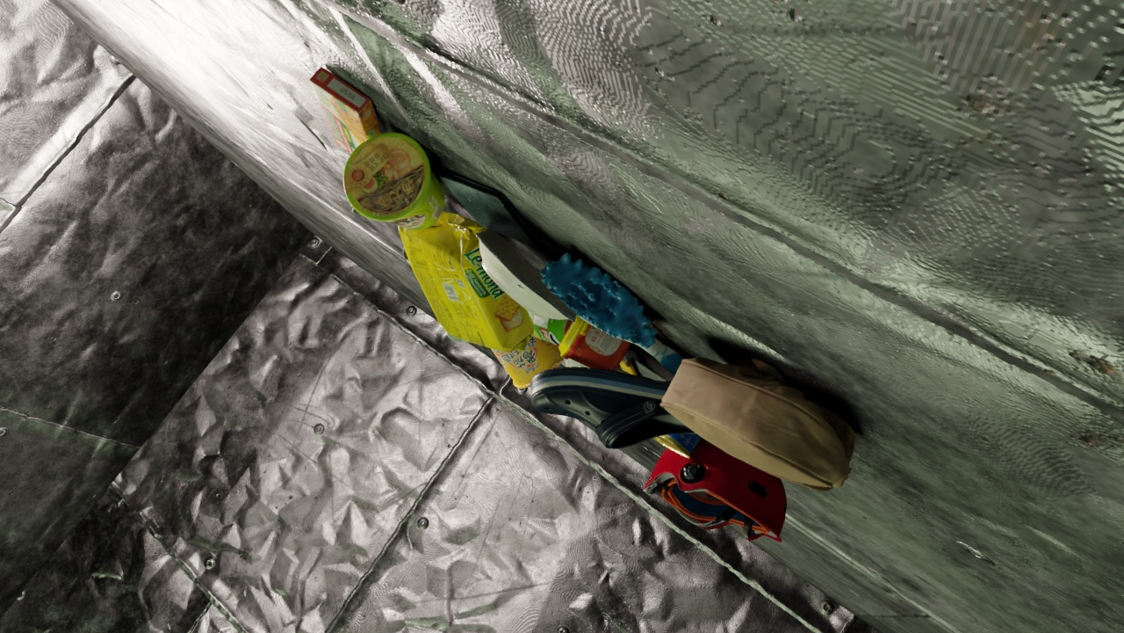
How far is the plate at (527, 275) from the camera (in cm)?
102.9
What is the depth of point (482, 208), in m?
0.995
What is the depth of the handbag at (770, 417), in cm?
86.3
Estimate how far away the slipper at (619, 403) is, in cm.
104.4
